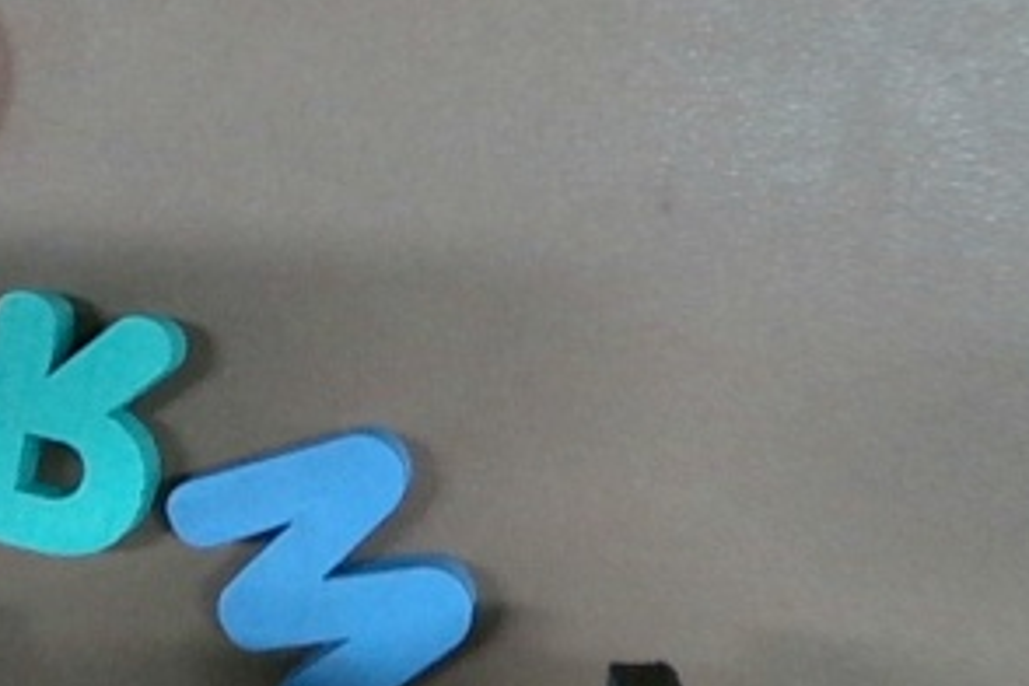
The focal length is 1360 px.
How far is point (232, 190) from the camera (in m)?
0.187
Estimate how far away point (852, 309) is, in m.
0.177
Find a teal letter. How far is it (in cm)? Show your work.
Position in the image: (36, 400)
Edge pixels: (42, 549), (86, 347)
Size in pixels = sqrt((86 - 42)^2 + (549 - 347)^2) = 207 px
Actual size ≈ 2.8 cm
Distance from the camera = focal length * actual size / size in pixels = 1360 * 2.8 / 207 = 18.4 cm
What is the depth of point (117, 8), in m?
0.189
